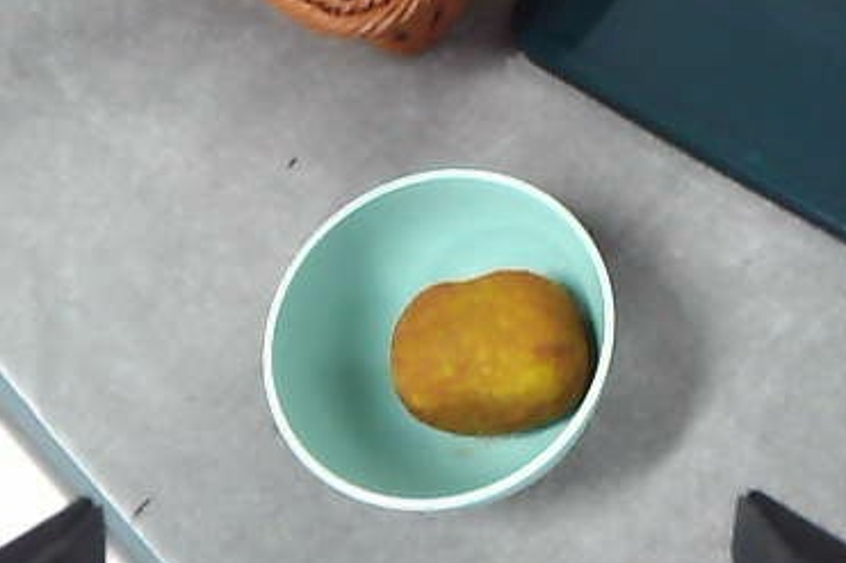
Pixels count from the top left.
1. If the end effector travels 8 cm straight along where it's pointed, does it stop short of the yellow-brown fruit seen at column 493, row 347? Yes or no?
yes
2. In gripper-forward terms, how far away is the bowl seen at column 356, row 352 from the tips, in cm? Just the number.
24.6
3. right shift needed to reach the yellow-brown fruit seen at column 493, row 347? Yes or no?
yes
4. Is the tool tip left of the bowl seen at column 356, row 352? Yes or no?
no
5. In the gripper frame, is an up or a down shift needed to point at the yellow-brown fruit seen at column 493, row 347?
down
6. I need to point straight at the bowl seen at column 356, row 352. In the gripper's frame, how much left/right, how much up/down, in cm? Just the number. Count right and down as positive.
(-2.4, 9.2)
